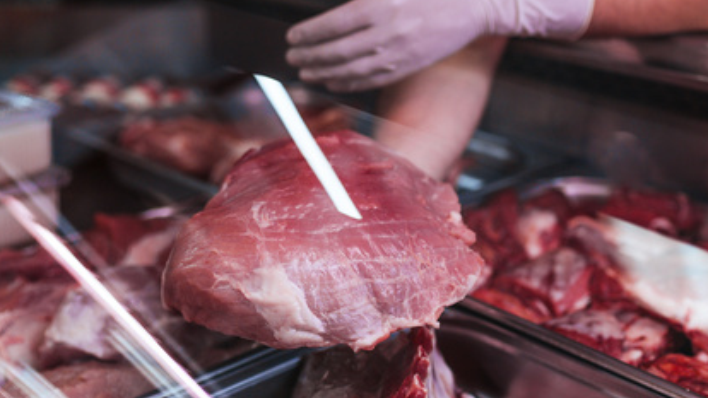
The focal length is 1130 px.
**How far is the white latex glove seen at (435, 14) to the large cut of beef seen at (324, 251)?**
32.0 cm

